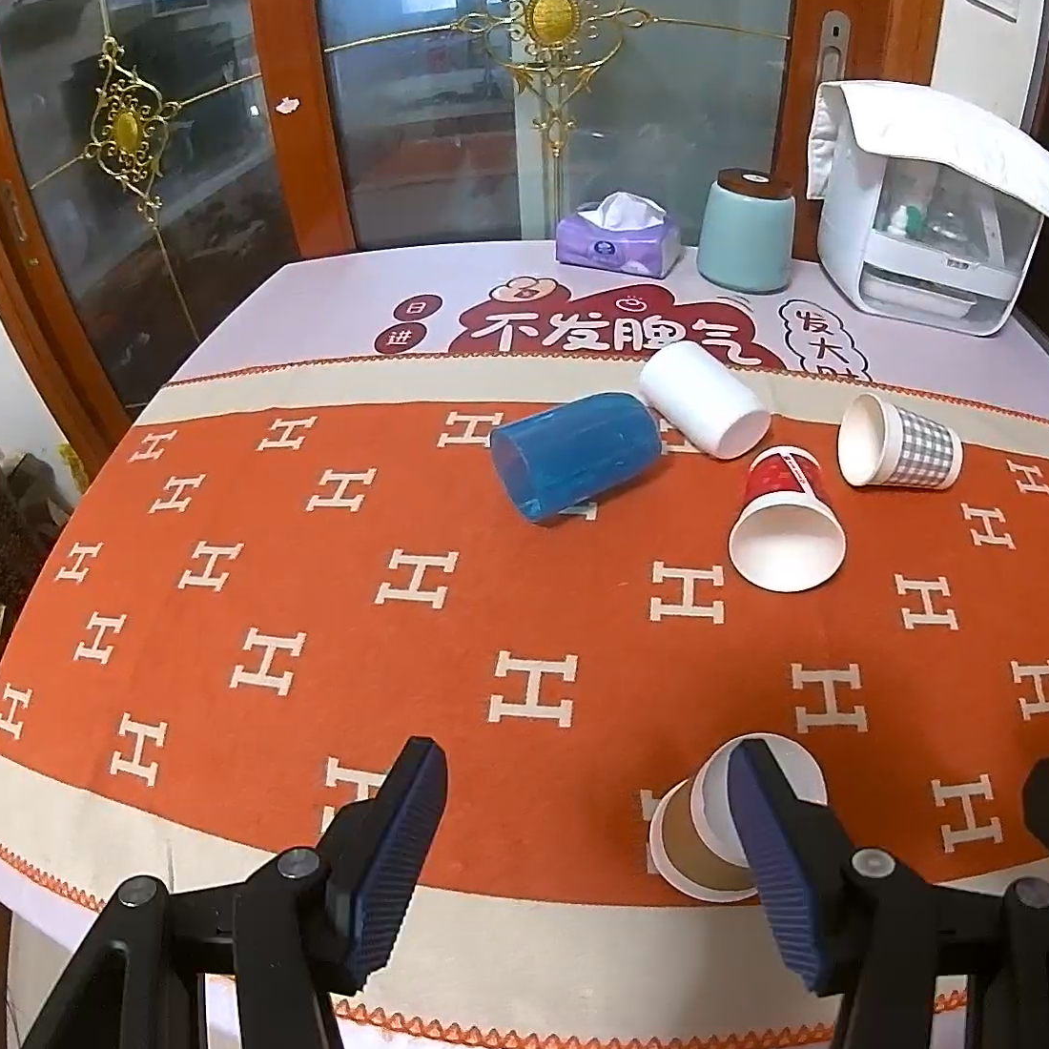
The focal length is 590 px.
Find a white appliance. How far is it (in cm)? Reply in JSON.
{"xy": [935, 195], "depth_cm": 48.1}
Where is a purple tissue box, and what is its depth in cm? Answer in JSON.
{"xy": [649, 251], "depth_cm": 60.7}
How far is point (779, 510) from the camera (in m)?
0.336
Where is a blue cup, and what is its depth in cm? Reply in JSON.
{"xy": [559, 457], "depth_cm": 37.0}
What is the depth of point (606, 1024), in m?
0.228
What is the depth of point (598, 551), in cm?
39.1
